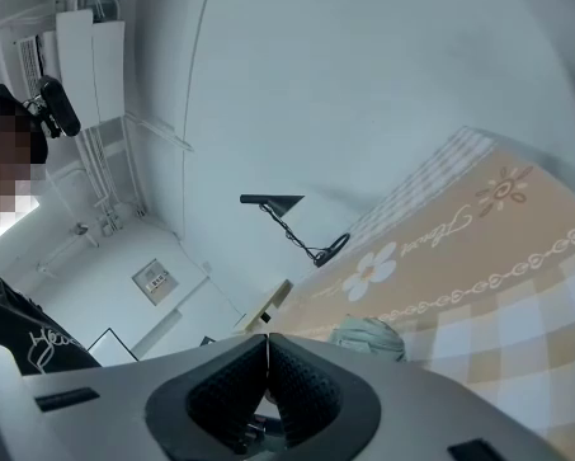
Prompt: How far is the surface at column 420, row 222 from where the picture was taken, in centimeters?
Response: About 39.9 centimeters

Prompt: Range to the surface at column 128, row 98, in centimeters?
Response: About 137.7 centimeters

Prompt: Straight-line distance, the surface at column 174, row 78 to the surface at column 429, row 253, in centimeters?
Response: About 172.0 centimeters

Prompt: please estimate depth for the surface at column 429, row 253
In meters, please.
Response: About 0.299 meters

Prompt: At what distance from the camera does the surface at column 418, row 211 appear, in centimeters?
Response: About 44.6 centimeters

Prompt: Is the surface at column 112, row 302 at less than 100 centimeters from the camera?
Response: No

